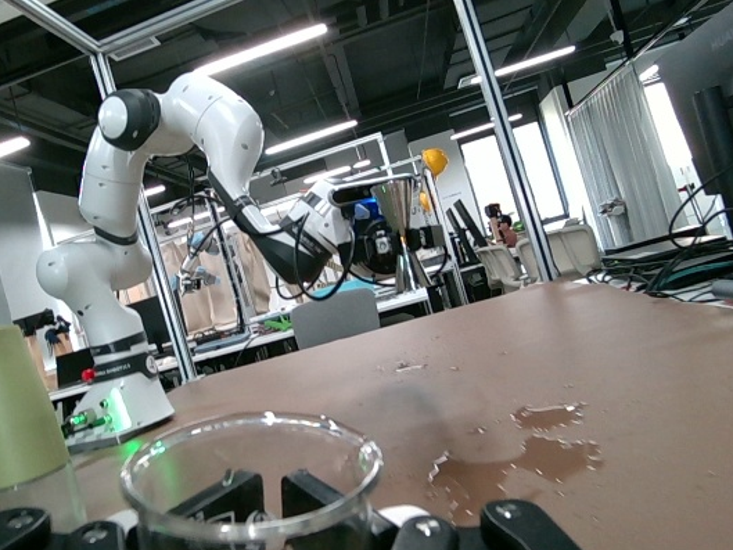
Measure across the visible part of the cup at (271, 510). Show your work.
Physical span ≈ 4.7 cm
Endpoints: (136, 510), (370, 510)
Span in the image = 370 - 136 = 234 px
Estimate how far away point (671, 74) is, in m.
1.09
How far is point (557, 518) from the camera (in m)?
0.34
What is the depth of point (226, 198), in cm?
74.2
